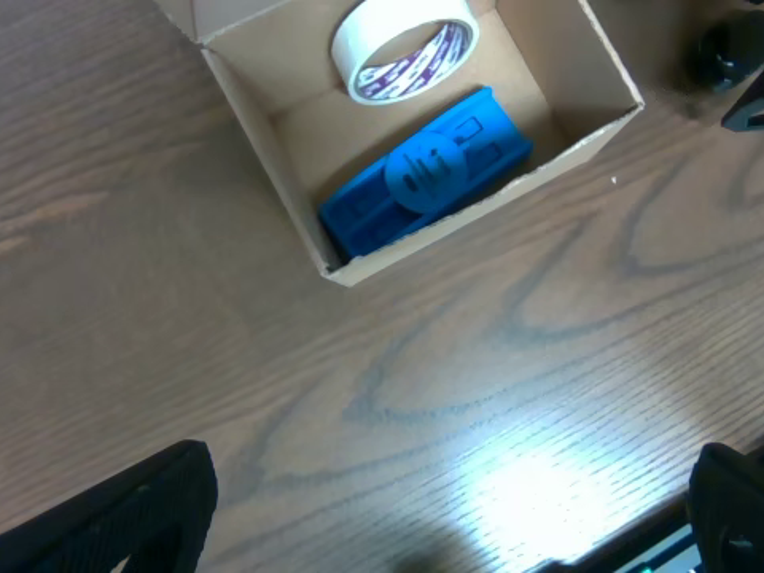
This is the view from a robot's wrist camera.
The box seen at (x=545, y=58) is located 32.2 centimetres from the end effector's fingertips.
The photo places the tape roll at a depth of 34.1 centimetres.
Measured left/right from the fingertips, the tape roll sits 3.6 centimetres left.
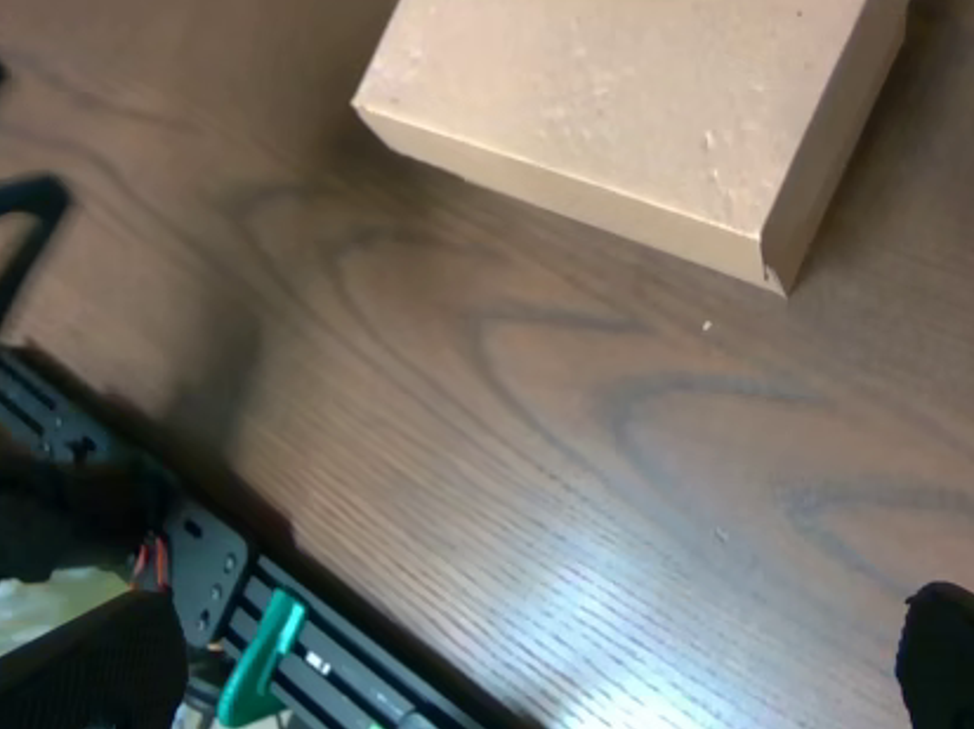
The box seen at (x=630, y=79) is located 24.7 centimetres from the end effector's fingertips.
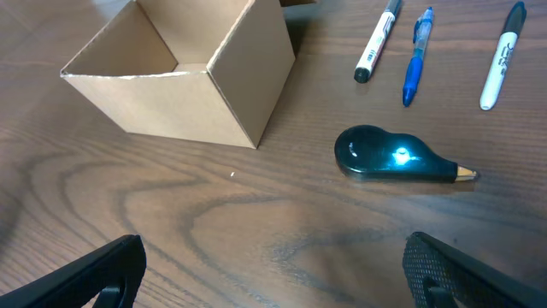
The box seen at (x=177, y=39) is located 35.9 centimetres from the end effector's fingertips.
